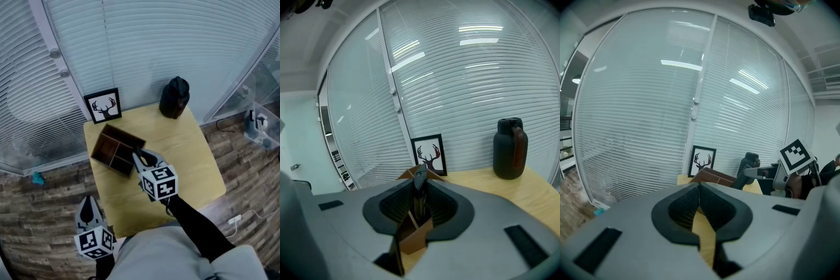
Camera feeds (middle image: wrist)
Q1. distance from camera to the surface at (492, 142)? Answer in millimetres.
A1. Its depth is about 316 millimetres.

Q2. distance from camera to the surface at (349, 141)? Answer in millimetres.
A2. Its depth is about 706 millimetres.

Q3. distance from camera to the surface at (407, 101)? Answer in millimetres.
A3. Its depth is about 407 millimetres.

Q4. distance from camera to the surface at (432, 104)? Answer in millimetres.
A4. Its depth is about 372 millimetres.

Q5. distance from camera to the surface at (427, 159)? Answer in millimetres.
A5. Its depth is about 393 millimetres.

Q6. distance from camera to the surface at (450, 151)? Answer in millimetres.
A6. Its depth is about 398 millimetres.

